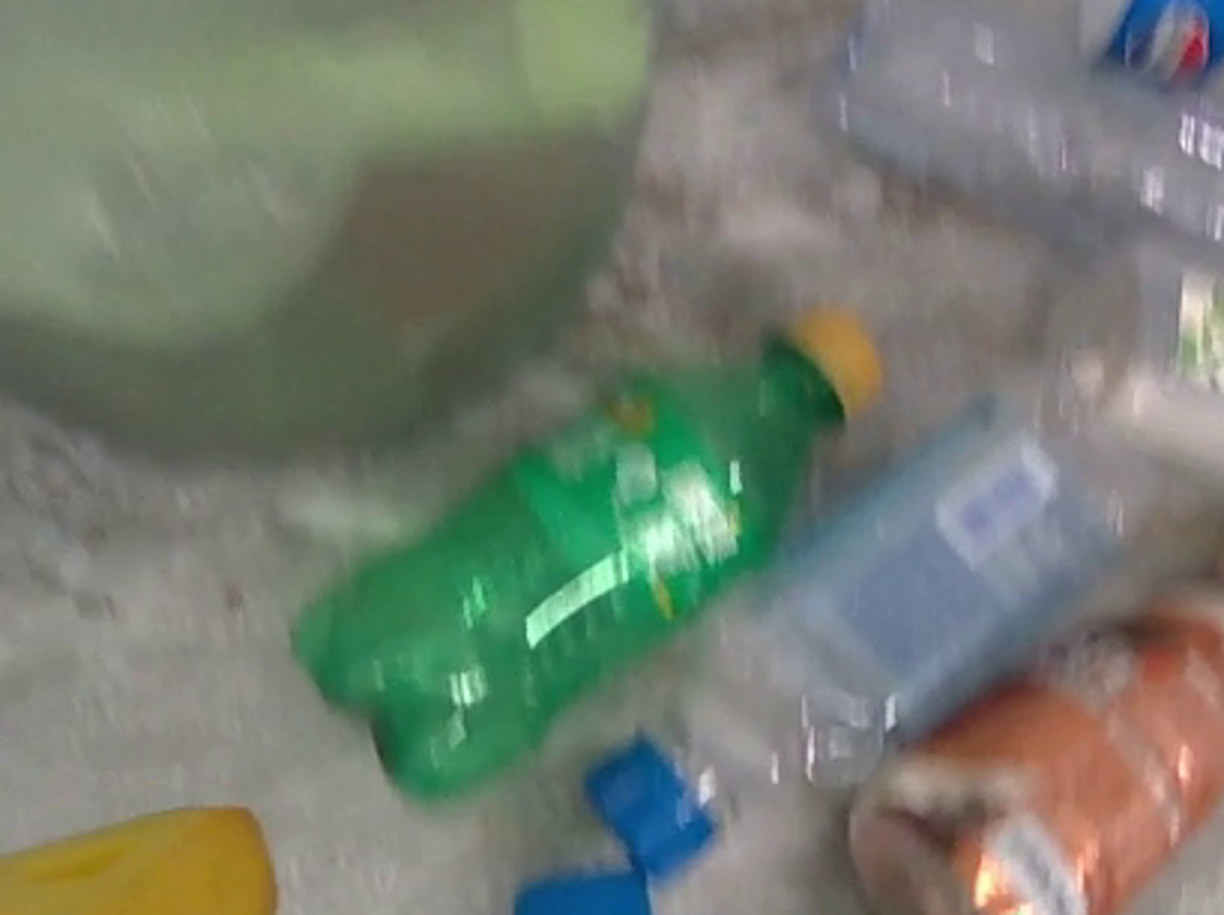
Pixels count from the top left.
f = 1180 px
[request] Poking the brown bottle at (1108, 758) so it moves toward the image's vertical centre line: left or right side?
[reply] right
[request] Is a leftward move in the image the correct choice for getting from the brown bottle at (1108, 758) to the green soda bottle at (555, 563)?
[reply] yes
